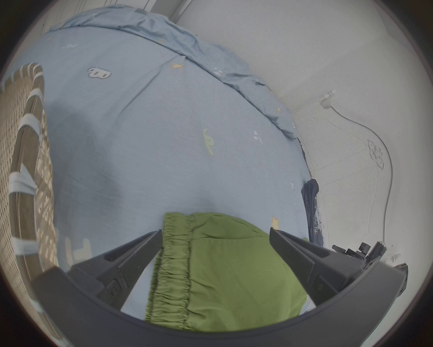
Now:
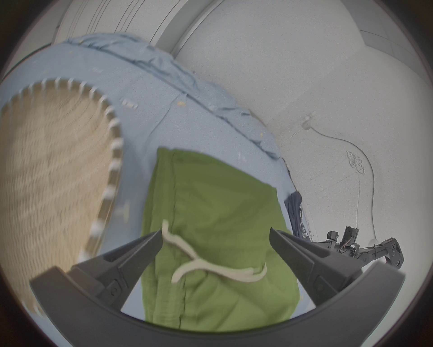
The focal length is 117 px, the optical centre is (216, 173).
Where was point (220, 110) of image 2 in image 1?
[229, 76]
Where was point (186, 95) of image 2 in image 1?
[184, 57]
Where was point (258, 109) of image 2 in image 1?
[272, 81]
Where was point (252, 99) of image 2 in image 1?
[264, 69]
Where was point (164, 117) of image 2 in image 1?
[149, 84]
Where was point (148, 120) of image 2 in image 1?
[123, 89]
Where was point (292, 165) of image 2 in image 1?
[308, 147]
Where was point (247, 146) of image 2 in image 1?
[262, 122]
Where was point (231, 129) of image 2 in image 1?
[244, 101]
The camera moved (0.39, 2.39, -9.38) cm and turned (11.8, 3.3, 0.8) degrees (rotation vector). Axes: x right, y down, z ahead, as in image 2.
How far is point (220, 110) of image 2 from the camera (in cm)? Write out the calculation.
Match in image 1: (229, 76)
Lens distortion: too large to triangulate
Depth ~ 52.3 cm
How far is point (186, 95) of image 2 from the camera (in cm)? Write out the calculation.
Match in image 1: (184, 57)
Lens distortion: too large to triangulate
Depth ~ 43.6 cm
